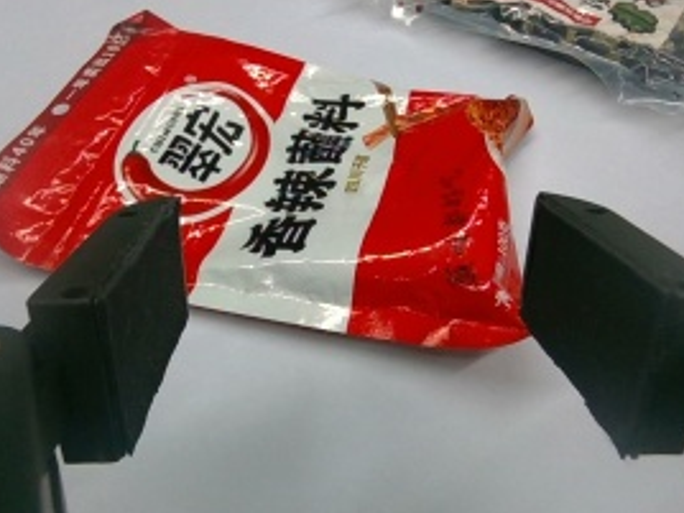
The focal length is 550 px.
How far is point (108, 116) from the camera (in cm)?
25.0
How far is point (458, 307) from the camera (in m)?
0.181
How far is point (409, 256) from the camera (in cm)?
19.0
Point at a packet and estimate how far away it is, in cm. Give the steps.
Location: (330, 172)
Opposite edges: (29, 126), (512, 237)
Size in pixels = √((512 - 29)² + (237 - 126)²) = 496 px
Actual size ≈ 20.6 cm
Distance = focal length · actual size / size in pixels = 550 · 20.6 / 496 = 22.8 cm
